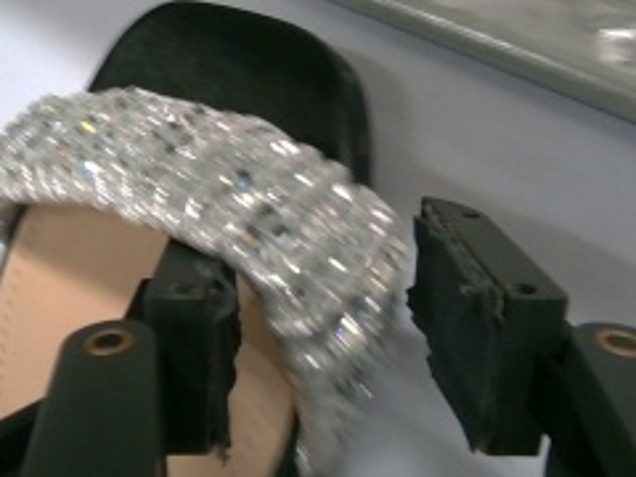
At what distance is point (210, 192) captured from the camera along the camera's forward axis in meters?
0.086

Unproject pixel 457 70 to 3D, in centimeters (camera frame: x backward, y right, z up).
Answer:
(-14.4, 3.4, 4.2)

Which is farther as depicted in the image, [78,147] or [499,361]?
[78,147]

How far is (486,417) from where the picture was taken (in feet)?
0.248

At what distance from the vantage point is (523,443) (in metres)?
0.077

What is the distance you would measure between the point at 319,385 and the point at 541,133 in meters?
0.081

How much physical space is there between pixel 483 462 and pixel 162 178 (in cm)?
7.8

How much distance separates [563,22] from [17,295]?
0.451 feet

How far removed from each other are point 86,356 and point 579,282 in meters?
0.096

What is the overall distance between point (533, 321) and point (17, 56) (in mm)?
174

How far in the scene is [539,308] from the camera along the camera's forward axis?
2.83 inches

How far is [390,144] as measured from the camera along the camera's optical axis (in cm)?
13.9

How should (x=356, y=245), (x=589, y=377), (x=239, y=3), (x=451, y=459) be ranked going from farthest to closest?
(x=239, y=3) > (x=451, y=459) > (x=356, y=245) > (x=589, y=377)

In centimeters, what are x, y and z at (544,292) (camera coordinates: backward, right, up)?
(-7.3, 2.8, -0.7)

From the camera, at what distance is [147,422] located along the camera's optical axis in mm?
56

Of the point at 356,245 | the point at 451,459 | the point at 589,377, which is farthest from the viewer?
the point at 451,459

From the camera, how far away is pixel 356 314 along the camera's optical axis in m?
0.087

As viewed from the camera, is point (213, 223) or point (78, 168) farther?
point (78, 168)

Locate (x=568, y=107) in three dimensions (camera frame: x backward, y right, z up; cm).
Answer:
(-13.5, 5.7, 3.0)

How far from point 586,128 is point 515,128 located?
1.5 cm

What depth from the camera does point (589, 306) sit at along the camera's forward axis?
0.386 ft

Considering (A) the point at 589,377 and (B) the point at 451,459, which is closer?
(A) the point at 589,377

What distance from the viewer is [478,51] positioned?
14.3 centimetres
